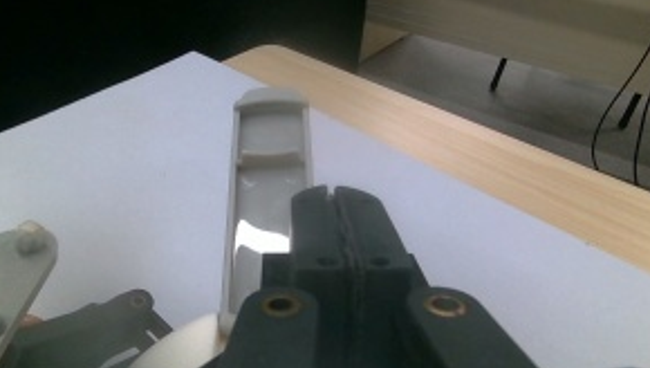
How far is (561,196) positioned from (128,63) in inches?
27.75

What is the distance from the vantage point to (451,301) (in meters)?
0.07

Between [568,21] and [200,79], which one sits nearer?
[200,79]

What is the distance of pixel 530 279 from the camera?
269 millimetres

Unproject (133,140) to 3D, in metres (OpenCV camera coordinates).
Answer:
(-0.153, -0.035, 0.378)

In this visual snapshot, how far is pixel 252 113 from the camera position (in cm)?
16.4

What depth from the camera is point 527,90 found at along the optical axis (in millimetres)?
1744

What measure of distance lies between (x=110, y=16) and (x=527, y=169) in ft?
2.18

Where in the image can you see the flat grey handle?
(267, 187)

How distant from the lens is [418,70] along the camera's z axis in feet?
6.17

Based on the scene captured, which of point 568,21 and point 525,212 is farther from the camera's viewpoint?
point 568,21

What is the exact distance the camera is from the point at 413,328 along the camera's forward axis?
69 mm

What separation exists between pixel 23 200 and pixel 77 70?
0.49 metres

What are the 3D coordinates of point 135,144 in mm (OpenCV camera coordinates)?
(-149, -31, 373)

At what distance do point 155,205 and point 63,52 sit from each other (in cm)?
52.8

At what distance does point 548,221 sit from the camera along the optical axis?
336 millimetres

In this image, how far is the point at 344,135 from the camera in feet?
1.24

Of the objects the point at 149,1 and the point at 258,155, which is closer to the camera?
the point at 258,155
